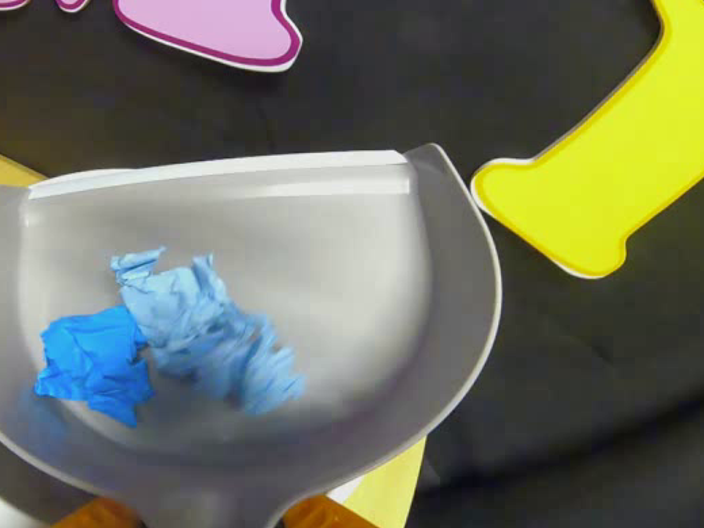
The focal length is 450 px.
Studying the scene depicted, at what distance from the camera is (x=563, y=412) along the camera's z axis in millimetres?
521

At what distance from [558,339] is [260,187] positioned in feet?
1.302

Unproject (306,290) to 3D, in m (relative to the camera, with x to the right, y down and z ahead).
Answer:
(-0.018, 0.012, 0.174)

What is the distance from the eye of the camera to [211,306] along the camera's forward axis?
0.162 m

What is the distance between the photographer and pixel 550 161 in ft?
0.963

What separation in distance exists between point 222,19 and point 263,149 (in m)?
0.128

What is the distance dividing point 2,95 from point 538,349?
0.676 metres

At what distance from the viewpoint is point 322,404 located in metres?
0.153

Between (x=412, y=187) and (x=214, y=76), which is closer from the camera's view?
(x=412, y=187)

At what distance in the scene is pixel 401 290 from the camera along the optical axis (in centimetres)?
17.8

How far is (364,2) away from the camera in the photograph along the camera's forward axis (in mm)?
235

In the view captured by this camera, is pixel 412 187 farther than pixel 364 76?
No

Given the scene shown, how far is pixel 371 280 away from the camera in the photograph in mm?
178

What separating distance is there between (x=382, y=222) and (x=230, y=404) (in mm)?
105

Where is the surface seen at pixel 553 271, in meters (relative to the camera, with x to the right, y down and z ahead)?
(0.194, 0.004, 0.380)

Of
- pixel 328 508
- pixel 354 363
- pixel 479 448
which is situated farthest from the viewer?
pixel 479 448

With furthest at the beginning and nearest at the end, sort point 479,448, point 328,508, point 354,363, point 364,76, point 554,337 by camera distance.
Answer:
point 479,448, point 554,337, point 364,76, point 354,363, point 328,508

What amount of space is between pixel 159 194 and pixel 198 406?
0.336ft

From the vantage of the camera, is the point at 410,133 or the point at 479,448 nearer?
the point at 410,133

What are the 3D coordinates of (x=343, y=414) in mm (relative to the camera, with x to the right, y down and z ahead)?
(-1, 61, 150)

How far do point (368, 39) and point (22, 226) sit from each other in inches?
9.65

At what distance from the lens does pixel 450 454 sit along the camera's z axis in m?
0.720

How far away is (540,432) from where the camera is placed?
1.882ft
